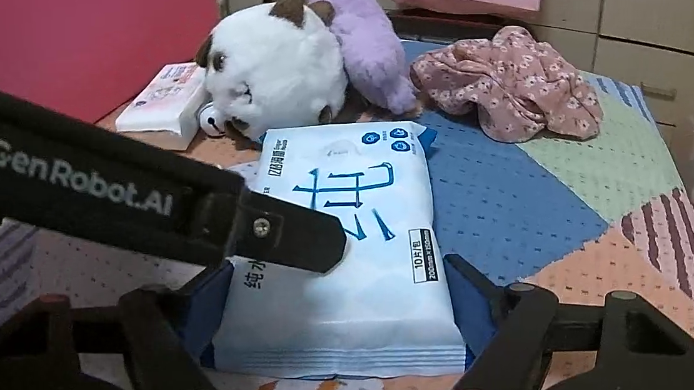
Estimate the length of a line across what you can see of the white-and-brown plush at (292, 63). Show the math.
True size: about 6.9 cm
Endpoints: (205, 83), (340, 53)
Size in the image = sqrt((340 - 205)^2 + (83 - 53)^2) = 138 px
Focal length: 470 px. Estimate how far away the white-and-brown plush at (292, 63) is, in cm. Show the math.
Distance = focal length * true size / size in the image = 470 * 6.9 / 138 = 23.5 cm
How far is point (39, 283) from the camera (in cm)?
16.2
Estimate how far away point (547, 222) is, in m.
0.185
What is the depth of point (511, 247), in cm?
17.4
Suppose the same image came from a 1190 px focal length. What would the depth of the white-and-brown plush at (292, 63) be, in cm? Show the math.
Distance = focal length * true size / size in the image = 1190 * 6.9 / 138 = 59.5 cm
